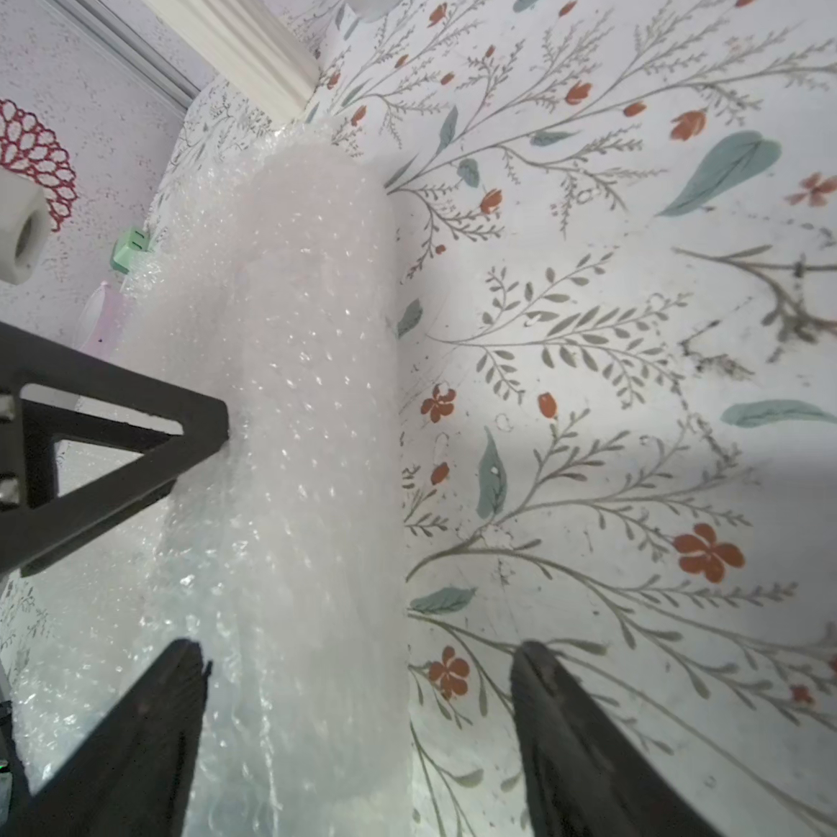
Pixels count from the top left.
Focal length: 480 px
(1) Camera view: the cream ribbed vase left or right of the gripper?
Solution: Left
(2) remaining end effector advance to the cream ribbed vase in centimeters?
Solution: 37.0 centimeters
